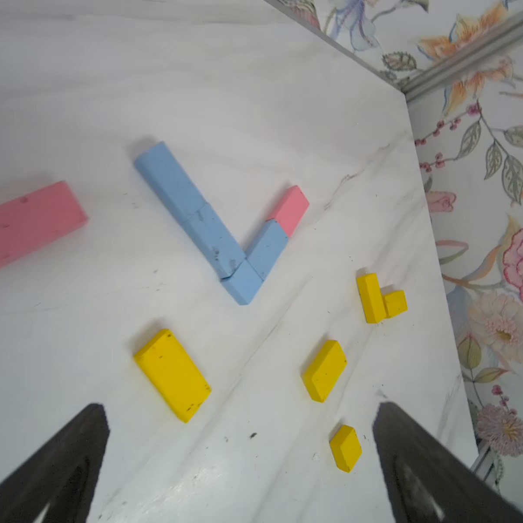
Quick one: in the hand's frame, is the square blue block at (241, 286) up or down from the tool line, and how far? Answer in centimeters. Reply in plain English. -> Move 5.7cm down.
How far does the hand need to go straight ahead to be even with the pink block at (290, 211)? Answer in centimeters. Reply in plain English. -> Roughly 25.1cm.
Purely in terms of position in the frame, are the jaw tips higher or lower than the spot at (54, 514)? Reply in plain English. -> The jaw tips are higher in the frame.
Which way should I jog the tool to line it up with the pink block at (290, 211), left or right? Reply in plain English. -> The pink block at (290, 211)? right.
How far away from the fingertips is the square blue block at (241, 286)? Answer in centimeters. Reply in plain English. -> Distance is 17.5cm.
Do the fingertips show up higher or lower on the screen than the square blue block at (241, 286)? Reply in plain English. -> In the image, the fingertips appear lower than the square blue block at (241, 286).
